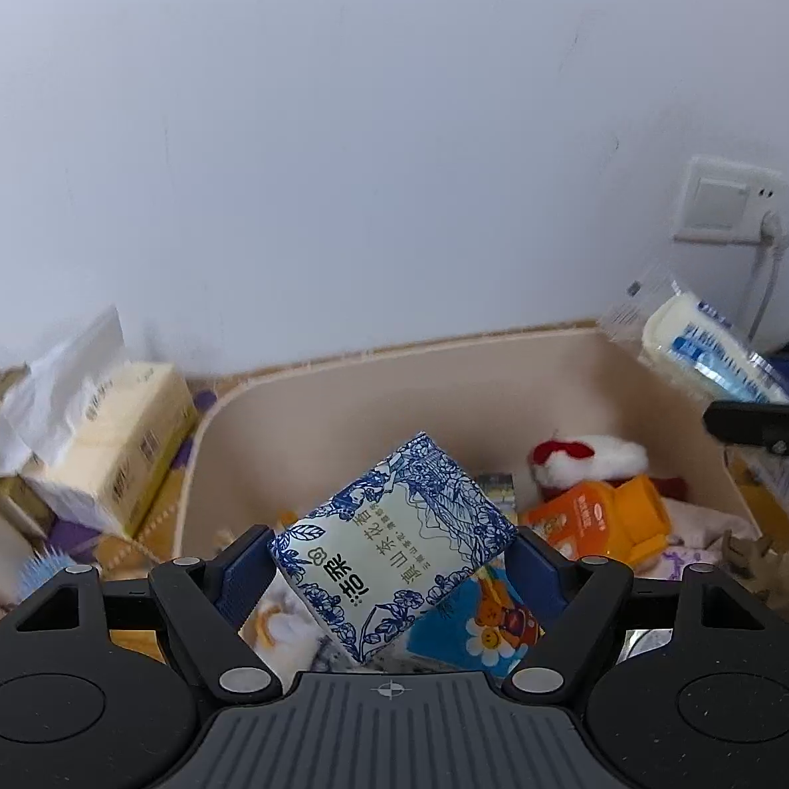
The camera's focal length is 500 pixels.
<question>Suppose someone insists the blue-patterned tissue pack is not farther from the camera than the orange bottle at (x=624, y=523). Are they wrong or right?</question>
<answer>right</answer>
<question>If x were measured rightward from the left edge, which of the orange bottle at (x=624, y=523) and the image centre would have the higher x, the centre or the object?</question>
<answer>the object</answer>
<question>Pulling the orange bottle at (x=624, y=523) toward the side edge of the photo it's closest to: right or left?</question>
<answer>right</answer>
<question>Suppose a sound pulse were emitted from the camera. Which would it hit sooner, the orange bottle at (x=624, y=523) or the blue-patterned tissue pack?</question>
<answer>the blue-patterned tissue pack</answer>
